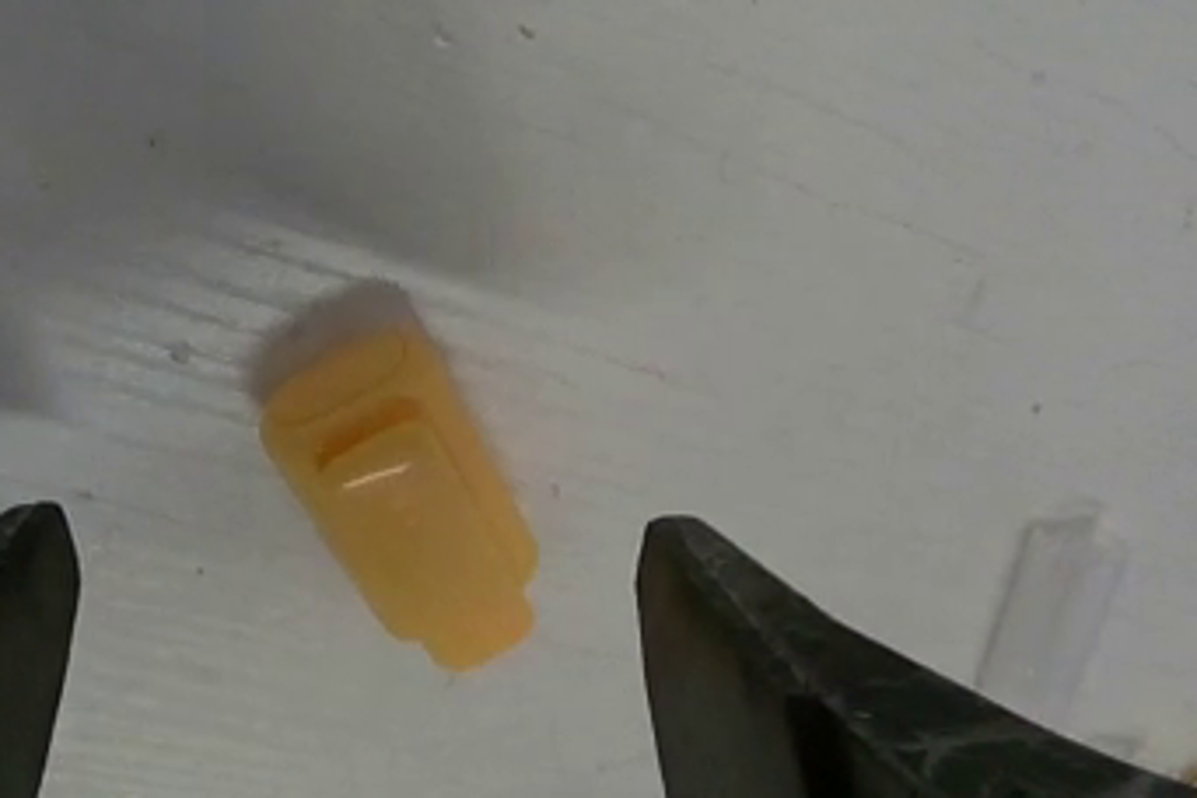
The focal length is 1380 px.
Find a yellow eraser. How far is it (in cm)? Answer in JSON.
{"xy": [376, 442], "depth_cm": 16.4}
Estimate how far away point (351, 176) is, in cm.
16.0
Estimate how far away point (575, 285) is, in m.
0.176
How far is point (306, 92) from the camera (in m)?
0.154
